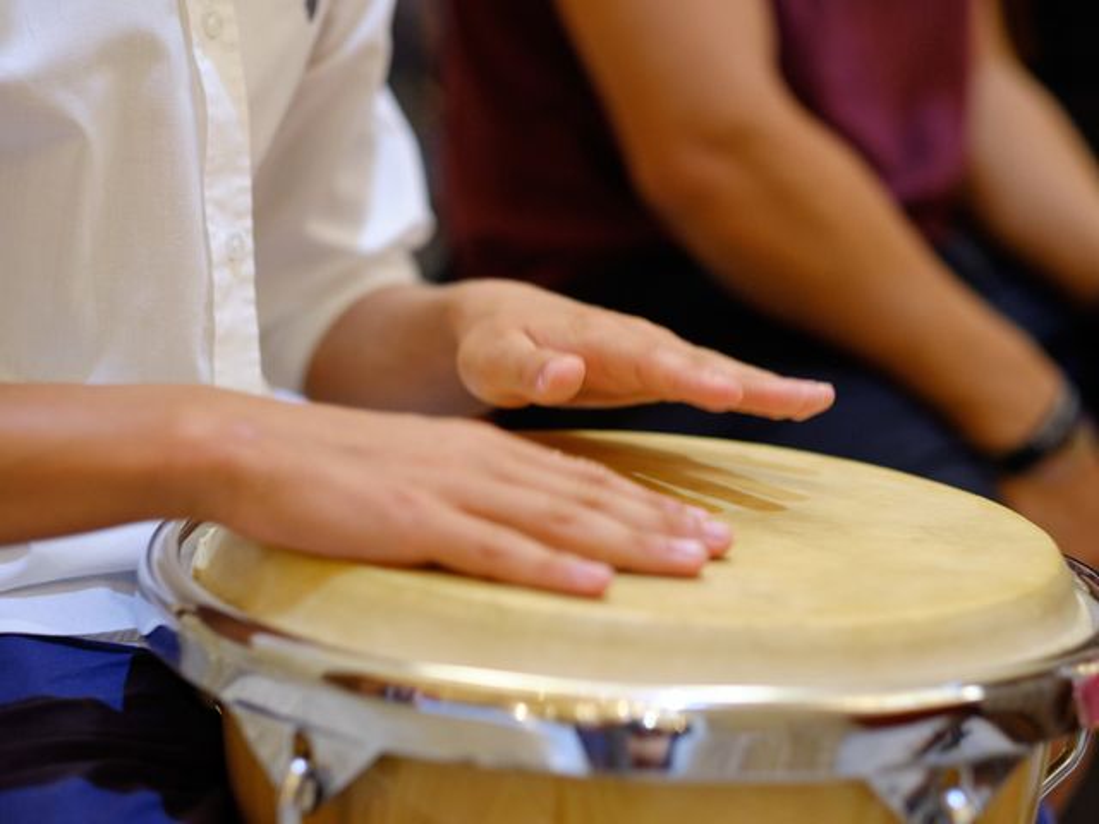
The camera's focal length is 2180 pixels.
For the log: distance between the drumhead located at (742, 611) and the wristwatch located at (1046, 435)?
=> 0.596 metres.
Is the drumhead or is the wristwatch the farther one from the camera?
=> The wristwatch.
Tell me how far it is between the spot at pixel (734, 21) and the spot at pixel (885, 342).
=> 0.201 metres.
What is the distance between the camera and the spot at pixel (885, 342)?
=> 1.226 metres.
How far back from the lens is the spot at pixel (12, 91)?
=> 0.833 metres.
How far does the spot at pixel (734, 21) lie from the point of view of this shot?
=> 1.168 metres.
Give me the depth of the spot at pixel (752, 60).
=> 1.180 metres.
